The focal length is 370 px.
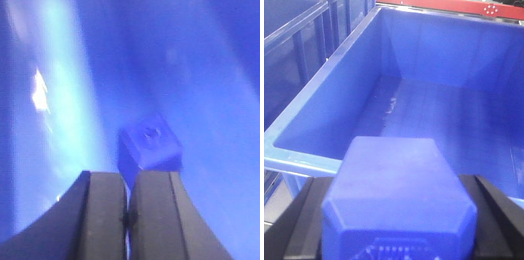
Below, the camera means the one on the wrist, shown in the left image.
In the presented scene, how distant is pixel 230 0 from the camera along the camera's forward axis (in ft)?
1.60

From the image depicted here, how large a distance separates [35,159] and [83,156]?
52 millimetres

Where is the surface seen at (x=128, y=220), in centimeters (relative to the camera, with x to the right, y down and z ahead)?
(0.0, 2.3, 9.7)

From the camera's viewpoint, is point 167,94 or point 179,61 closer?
point 167,94

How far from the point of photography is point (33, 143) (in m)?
0.42

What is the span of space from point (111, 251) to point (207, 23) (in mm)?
511

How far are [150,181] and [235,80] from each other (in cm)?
40.4

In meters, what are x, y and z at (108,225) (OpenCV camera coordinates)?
(-0.005, 0.023, 0.091)

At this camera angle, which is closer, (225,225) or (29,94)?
(225,225)

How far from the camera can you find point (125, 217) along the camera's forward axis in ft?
0.32

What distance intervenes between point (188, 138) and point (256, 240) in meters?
0.12

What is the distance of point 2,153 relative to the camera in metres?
0.39

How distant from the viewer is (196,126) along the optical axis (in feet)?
1.44

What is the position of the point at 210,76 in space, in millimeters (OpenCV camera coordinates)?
(105, -70, 486)

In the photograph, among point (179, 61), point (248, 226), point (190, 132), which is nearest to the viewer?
point (248, 226)

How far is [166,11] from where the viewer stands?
0.56 m

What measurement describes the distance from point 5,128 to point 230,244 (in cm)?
26.3

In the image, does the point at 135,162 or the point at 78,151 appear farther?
the point at 78,151

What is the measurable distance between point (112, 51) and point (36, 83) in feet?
0.37

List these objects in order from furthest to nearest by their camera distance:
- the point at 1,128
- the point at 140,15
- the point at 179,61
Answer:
the point at 140,15
the point at 179,61
the point at 1,128

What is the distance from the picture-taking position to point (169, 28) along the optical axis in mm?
539

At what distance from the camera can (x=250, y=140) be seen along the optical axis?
0.43 m

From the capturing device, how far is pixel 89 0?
55.1 centimetres
